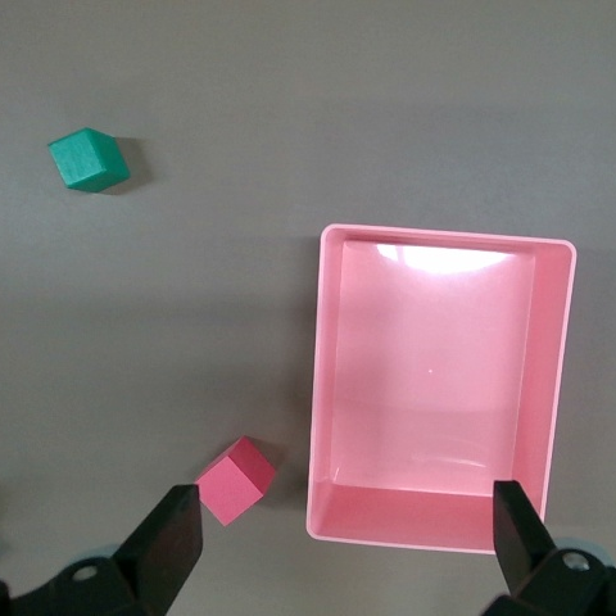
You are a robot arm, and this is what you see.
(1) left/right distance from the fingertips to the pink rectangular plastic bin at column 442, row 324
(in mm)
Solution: From here, 85 millimeters to the right.
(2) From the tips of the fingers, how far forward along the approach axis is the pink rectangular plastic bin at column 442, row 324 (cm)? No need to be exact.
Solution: 41 centimeters from the fingertips.
